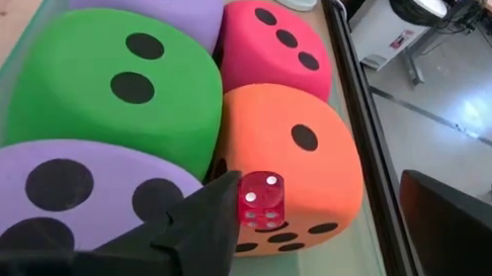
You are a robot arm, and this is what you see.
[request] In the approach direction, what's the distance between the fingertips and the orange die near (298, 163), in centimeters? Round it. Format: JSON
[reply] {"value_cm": 5}
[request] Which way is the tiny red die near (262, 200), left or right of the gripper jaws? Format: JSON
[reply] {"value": "left"}
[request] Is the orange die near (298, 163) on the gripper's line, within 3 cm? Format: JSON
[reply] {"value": true}
